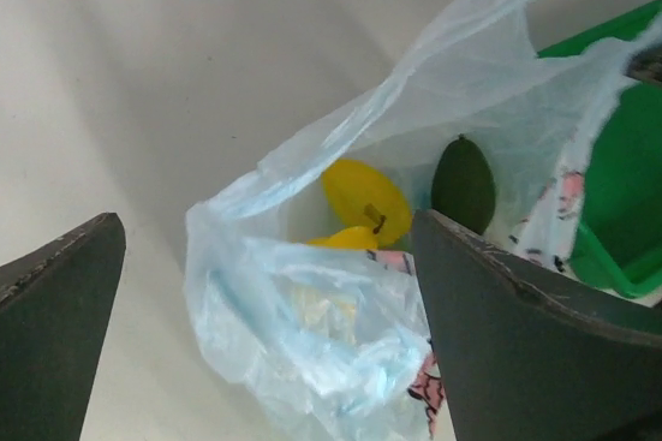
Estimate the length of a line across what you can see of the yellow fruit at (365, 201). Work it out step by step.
Real size ≈ 5.7 cm
Endpoints: (344, 223), (387, 179)
Apparent size = √((387 - 344)² + (223 - 179)²) = 62 px
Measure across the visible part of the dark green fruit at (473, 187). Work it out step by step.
Real size ≈ 6.0 cm
Endpoints: (438, 166), (494, 200)
Apparent size = √((494 - 438)² + (200 - 166)²) = 66 px
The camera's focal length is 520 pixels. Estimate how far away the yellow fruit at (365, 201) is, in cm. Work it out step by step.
Depth = focal length · real size / apparent size = 520 · 5.7 / 62 = 47.8 cm
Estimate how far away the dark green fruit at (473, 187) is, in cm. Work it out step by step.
Depth = focal length · real size / apparent size = 520 · 6.0 / 66 = 47.3 cm
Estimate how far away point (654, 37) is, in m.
0.261
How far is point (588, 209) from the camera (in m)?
0.544
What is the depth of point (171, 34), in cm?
60.0
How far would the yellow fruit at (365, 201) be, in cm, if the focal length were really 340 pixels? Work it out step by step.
Depth = focal length · real size / apparent size = 340 · 5.7 / 62 = 31.3 cm
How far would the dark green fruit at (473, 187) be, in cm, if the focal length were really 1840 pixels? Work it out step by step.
Depth = focal length · real size / apparent size = 1840 · 6.0 / 66 = 167.3 cm
